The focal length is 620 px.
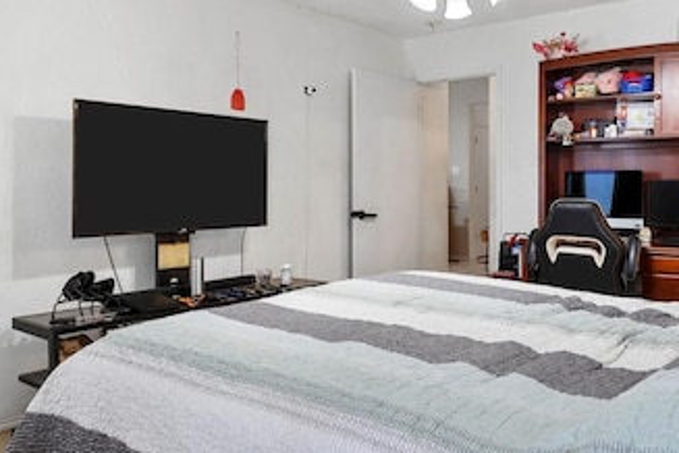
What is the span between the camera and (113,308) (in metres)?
3.36

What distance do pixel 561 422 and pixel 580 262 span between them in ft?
8.28

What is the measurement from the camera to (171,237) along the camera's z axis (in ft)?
12.6

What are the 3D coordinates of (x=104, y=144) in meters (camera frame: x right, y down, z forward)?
(-1.20, -0.45, 3.46)

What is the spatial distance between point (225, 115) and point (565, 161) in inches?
99.8

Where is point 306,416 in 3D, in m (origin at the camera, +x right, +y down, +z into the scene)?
(-0.05, 0.35, 1.22)

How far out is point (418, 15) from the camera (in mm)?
4720

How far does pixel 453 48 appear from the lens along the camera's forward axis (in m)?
5.24

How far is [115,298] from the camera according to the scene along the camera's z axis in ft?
11.0

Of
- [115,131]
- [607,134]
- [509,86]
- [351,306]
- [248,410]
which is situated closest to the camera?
[248,410]

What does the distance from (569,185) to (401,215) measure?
1.49 meters

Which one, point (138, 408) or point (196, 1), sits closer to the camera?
point (138, 408)

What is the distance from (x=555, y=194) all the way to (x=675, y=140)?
0.95 meters

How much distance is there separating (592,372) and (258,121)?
3.24 metres

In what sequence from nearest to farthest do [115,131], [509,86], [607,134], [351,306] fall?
[351,306]
[115,131]
[607,134]
[509,86]

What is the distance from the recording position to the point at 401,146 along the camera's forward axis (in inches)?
209

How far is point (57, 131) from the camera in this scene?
3.56m

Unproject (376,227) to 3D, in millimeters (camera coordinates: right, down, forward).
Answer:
(335, -4, 5150)

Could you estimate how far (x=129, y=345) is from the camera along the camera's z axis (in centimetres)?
171

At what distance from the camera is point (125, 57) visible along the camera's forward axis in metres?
3.77

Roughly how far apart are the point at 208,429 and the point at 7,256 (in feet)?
8.27

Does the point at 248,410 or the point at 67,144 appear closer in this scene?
the point at 248,410
